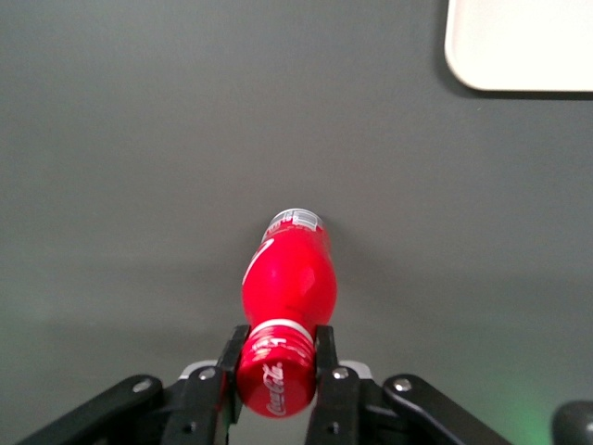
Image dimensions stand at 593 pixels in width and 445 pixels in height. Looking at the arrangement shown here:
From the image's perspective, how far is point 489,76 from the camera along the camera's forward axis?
0.921 feet

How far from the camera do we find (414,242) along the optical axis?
0.316 metres

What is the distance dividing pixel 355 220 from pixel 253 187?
9.4cm

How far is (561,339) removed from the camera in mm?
331

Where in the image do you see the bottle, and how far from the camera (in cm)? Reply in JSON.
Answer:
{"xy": [286, 278], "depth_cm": 16.9}

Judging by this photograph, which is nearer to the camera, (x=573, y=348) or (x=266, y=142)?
(x=266, y=142)

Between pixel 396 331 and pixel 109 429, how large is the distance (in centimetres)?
28.7

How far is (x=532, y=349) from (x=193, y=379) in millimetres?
347

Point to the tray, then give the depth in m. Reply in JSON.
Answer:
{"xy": [519, 42], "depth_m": 0.275}

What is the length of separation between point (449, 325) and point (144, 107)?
0.337 m

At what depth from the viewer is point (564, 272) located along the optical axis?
316 mm

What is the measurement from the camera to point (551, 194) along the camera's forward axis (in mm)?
301

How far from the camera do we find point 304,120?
0.298 meters

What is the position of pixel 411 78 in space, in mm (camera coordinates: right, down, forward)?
(89, -116, 286)

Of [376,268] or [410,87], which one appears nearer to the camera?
[410,87]

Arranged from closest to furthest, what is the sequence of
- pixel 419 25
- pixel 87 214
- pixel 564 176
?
pixel 419 25 → pixel 564 176 → pixel 87 214

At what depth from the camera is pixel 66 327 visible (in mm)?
355

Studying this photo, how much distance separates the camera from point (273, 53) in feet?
0.940

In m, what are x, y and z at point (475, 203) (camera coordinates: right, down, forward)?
(0.151, -0.017, 0.306)
